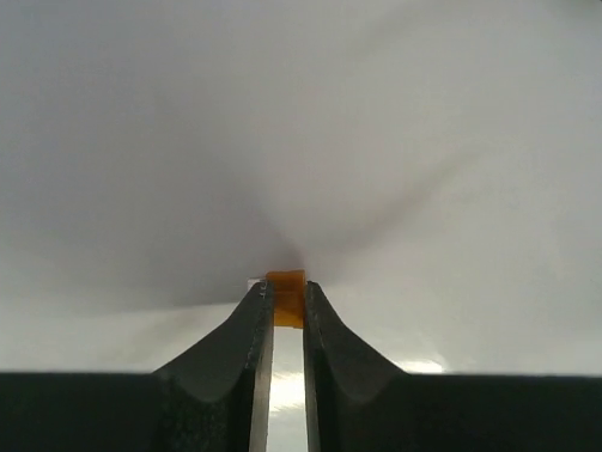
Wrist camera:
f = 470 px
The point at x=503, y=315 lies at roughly 17.3 centimetres from the camera.
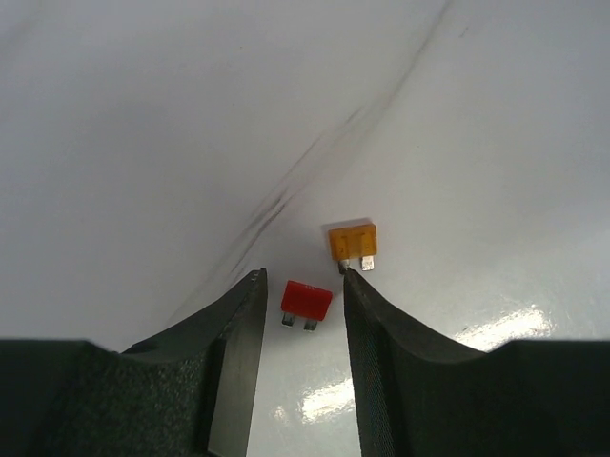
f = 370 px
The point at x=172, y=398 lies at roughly 5.4 centimetres from the camera.
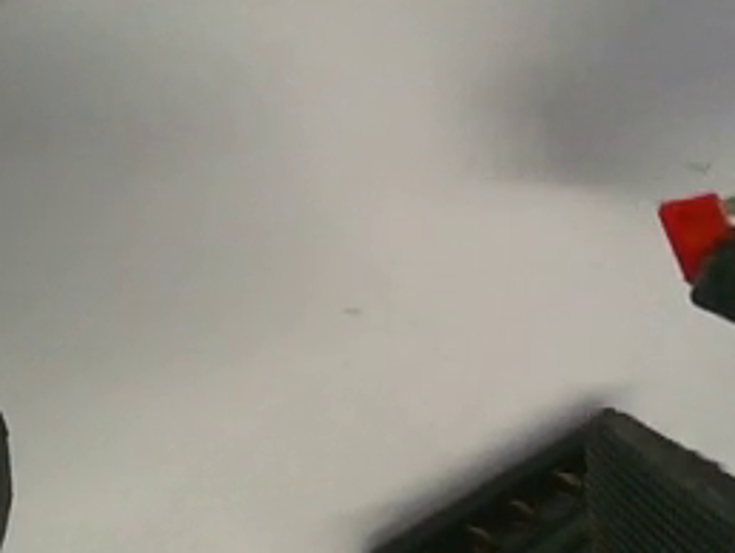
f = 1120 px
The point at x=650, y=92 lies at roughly 32.7 centimetres from the camera.
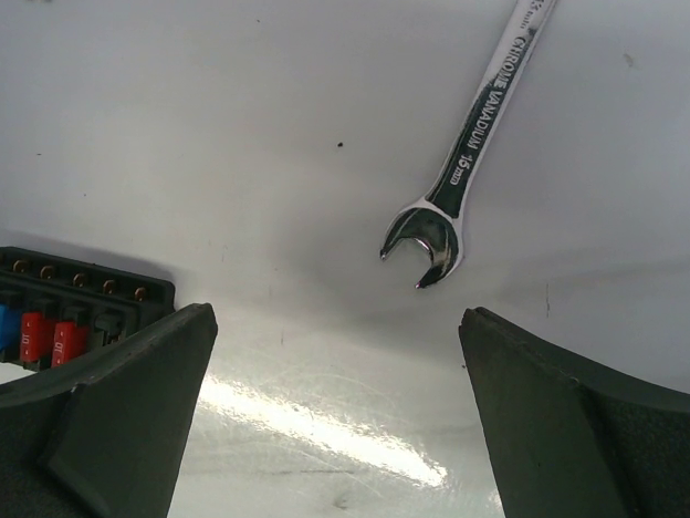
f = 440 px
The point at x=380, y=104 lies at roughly 17.4 centimetres from the camera.
